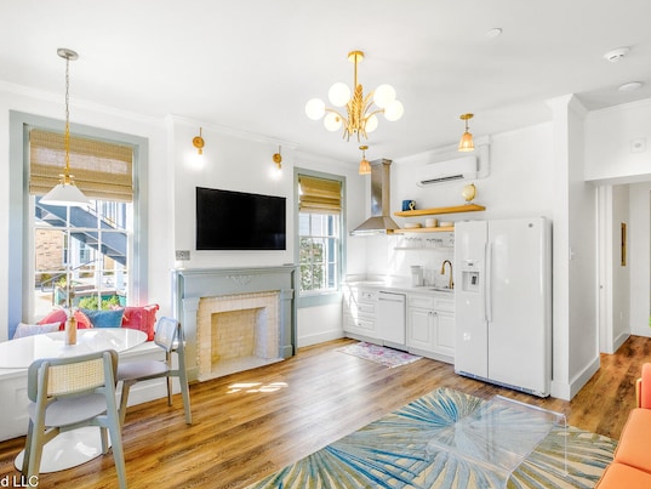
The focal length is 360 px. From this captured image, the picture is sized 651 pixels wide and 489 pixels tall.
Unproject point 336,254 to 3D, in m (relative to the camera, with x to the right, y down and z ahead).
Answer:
(0.17, 0.16, 5.85)

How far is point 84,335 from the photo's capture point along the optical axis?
2.76 meters

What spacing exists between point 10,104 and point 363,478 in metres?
4.06

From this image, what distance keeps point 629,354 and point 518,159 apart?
3063mm

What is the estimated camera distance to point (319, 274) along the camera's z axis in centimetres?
567

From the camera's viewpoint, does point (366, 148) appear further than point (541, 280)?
Yes

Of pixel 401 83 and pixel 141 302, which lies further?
pixel 141 302

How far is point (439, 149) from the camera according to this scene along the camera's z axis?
5.11 m

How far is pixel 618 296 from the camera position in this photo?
210 inches

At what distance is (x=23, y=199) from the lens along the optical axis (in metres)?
3.17

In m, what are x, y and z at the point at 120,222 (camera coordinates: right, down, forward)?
(-2.16, -0.23, 3.80)

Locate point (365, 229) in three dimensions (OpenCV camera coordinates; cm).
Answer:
(60, -22, 552)

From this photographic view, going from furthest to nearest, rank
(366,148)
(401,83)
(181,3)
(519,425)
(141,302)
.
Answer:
1. (366,148)
2. (141,302)
3. (401,83)
4. (519,425)
5. (181,3)

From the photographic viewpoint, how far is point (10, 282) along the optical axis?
3.08m

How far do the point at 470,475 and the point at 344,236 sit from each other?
3.94 m

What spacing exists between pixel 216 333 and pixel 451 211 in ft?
11.2

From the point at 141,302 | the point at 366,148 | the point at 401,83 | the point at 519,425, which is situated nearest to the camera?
the point at 519,425

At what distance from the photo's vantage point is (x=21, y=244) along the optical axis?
10.3 feet

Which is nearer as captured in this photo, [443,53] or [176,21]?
[176,21]

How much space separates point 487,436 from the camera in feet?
7.77

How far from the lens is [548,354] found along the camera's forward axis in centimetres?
355

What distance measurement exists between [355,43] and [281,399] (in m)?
3.09

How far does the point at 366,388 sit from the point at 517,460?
1.77m
